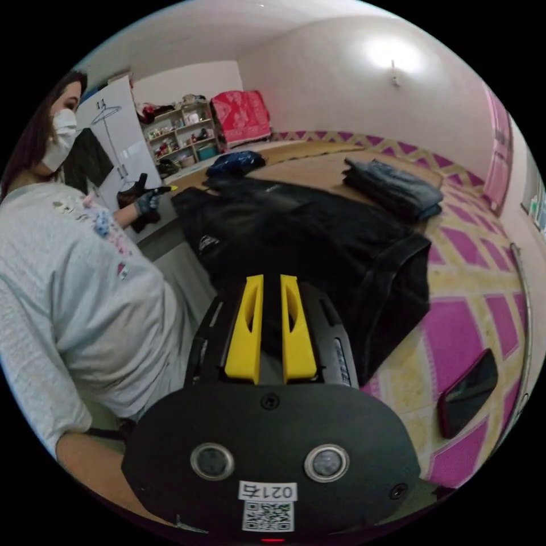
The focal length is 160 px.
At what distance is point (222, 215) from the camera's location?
1.642 ft

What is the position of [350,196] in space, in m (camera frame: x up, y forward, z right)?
(0.318, 0.538, 0.302)

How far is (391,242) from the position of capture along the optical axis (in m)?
0.310

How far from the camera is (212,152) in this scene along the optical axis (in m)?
2.644

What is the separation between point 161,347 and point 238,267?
29.7 cm

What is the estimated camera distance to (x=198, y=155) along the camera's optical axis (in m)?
2.542

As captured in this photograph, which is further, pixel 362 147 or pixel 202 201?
pixel 362 147

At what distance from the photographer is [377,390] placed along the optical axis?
0.162m

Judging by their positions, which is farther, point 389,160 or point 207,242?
point 389,160

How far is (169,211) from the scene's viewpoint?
2.564 m

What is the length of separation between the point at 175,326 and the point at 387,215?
0.718m

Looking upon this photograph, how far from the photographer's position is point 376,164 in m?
0.552

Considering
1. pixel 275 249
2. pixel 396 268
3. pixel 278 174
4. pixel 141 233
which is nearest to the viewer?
pixel 396 268

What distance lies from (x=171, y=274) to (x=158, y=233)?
9.115 ft

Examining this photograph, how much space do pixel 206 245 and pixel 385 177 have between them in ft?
2.230

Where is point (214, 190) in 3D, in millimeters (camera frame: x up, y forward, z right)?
(486, 785, -329)

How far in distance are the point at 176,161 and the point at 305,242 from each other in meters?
3.610

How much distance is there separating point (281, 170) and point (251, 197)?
426 mm

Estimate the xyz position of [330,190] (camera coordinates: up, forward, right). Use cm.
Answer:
(37.1, 59.6, 24.3)

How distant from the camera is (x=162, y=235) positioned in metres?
2.518

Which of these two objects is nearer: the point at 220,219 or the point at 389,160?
the point at 220,219

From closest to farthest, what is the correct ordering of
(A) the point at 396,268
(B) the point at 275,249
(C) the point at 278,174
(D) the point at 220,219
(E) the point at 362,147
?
(A) the point at 396,268
(B) the point at 275,249
(D) the point at 220,219
(C) the point at 278,174
(E) the point at 362,147

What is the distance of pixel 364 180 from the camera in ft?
1.580
